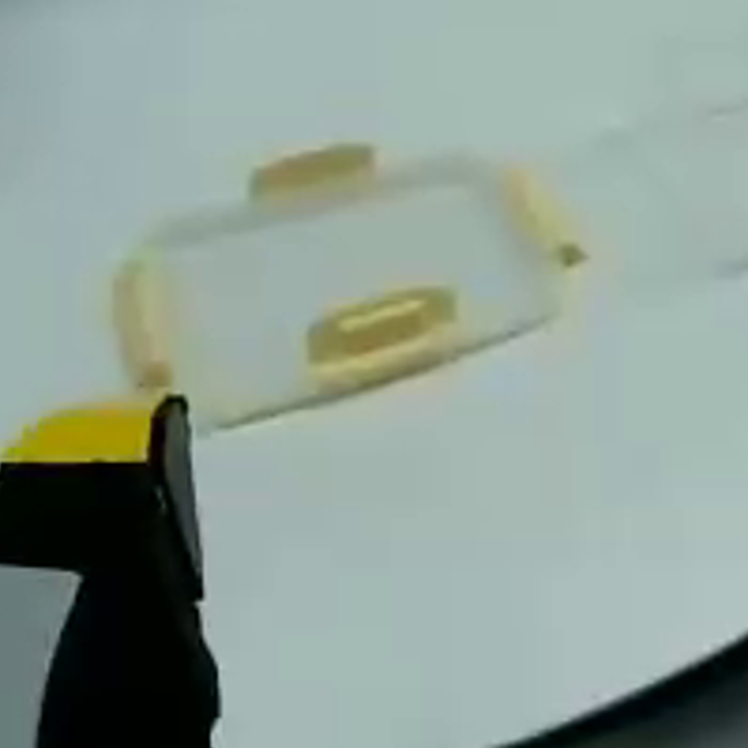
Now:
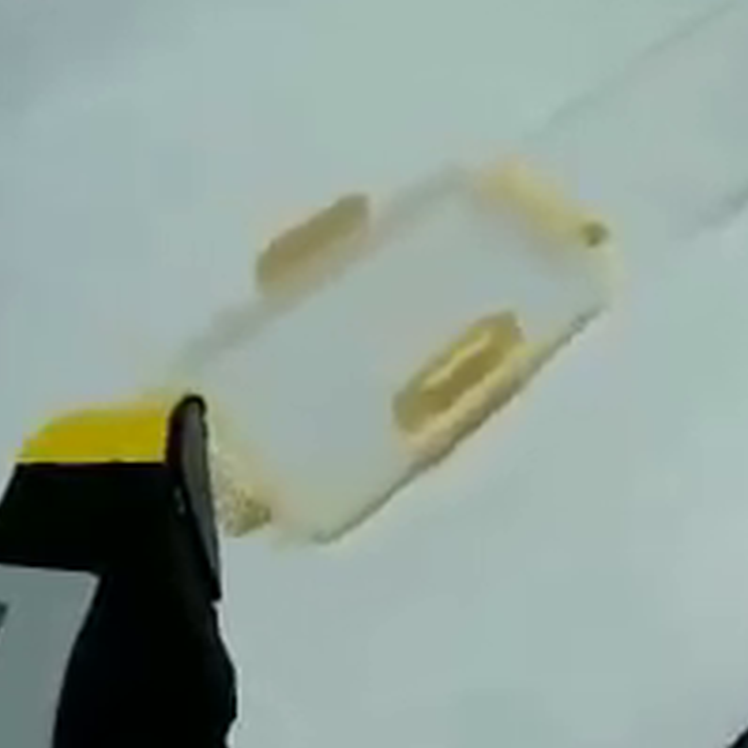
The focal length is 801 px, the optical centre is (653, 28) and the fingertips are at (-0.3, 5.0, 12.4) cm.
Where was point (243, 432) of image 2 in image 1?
[175, 312]
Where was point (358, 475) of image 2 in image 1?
[260, 383]
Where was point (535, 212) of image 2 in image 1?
[529, 219]
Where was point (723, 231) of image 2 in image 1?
[713, 289]
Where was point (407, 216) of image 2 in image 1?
[409, 183]
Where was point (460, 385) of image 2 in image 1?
[379, 338]
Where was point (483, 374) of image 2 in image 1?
[405, 336]
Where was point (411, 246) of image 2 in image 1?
[399, 209]
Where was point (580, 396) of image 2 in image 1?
[511, 389]
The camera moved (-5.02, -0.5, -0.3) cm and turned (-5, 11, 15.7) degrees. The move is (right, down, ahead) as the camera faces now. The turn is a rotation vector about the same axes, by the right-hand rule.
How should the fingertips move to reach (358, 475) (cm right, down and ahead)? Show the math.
In image 1: (260, 383)
Lens distortion: large, but it has little effect on this depth
With the camera's turn undone = (260, 383) rotated by (5, -11, -15.7) degrees = (186, 455)
Parallax in x = 186 - 358 = -172 px
Pixels from centre = 186 - 653 = -467 px
Depth = (focal length · move right - pixels from centre · move ahead) / parallax = (801 · (-5.02) - (-467) · (-0.3)) / (-172) = (-4021.02 - 140.1) / (-172) = -4161.12 / (-172) = 24.2 cm
Right of the camera ≈ -10.6 cm
Down from the camera ≈ 16.1 cm
Offset = (right, down, depth) - fingertips = (-10.6, 16.1, 24.2) - (-0.3, 5.0, 12.4) = (-10.3, 11.1, 11.8) cm
Between the fingers? no
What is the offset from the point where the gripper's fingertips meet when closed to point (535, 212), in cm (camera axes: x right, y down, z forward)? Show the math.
In image 1: (529, 219)
Lens distortion: small
With the camera's turn undone = (529, 219) rotated by (5, -11, -15.7) degrees = (420, 202)
Parallax in x = 420 - 535 = -115 px
Pixels from centre = 420 - 653 = -233 px
Depth = (focal length · move right - pixels from centre · move ahead) / parallax = (801 · (-5.02) - (-233) · (-0.3)) / (-115) = (-4021.02 - 69.9) / (-115) = -4090.92 / (-115) = 35.6 cm
Right of the camera ≈ -5.4 cm
Down from the camera ≈ 8.4 cm
Offset = (right, down, depth) - fingertips = (-5.4, 8.4, 35.6) - (-0.3, 5.0, 12.4) = (-5.1, 3.4, 23.2) cm
Between the fingers? no
